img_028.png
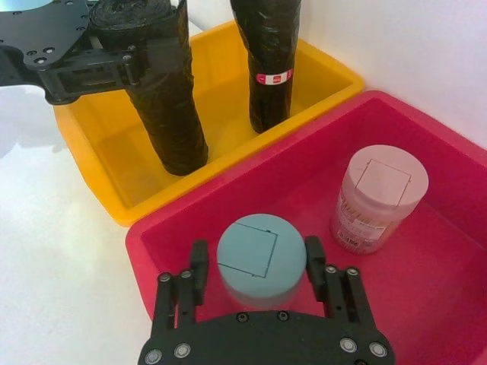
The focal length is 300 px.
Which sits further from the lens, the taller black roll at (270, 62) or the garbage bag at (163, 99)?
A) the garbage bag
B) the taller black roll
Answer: B)
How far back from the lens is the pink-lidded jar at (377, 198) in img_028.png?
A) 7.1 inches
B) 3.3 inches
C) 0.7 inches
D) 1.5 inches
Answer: A)
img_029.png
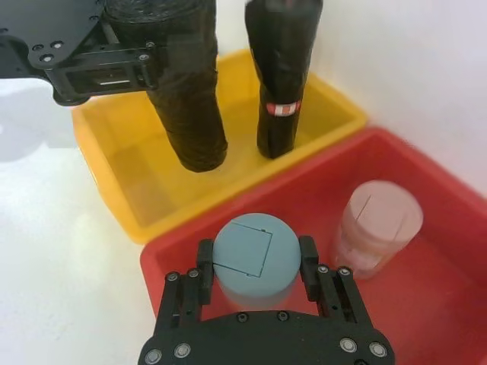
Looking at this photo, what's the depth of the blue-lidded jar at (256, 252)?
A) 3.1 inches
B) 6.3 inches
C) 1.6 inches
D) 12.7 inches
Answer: B)
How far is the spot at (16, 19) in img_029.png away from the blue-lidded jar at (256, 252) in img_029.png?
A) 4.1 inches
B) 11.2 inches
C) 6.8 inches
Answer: C)
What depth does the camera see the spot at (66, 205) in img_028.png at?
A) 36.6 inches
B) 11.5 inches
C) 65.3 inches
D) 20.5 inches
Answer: B)
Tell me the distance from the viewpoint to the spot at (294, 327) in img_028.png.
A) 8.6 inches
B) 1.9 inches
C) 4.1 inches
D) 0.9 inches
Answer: C)
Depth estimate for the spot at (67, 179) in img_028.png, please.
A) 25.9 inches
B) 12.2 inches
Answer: B)
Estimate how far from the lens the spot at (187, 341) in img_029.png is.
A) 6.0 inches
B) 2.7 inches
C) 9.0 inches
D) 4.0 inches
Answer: D)
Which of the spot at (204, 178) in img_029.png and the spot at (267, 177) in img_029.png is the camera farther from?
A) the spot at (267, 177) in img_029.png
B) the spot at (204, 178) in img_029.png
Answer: B)
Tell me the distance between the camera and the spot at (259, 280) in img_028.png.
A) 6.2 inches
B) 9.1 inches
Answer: A)
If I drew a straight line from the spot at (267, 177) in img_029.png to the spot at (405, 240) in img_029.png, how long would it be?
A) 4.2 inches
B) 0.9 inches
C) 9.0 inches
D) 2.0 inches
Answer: A)
